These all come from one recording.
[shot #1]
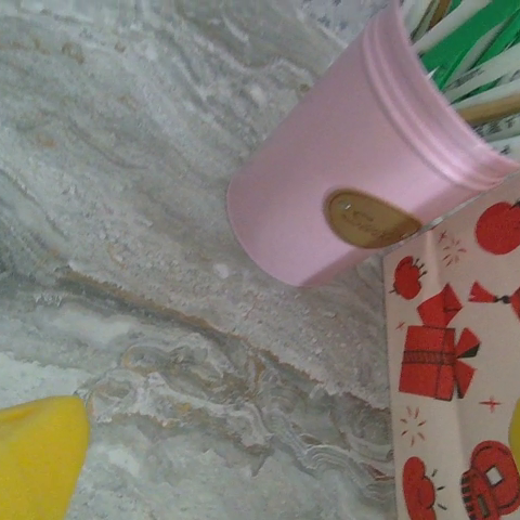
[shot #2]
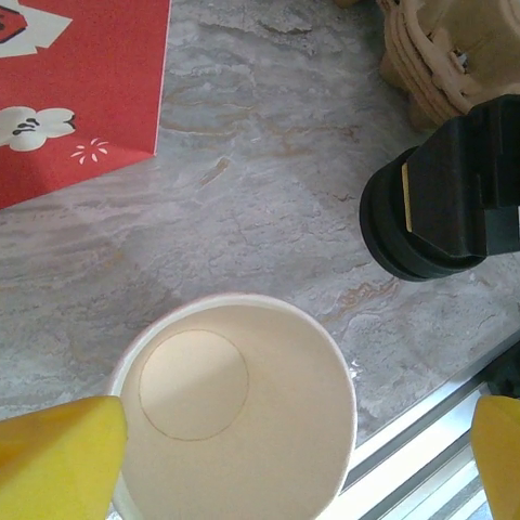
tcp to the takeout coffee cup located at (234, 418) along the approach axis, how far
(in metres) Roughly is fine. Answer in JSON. {"result_m": 0.11}
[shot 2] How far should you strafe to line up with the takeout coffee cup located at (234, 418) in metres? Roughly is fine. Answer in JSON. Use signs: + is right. {"right_m": -0.04}
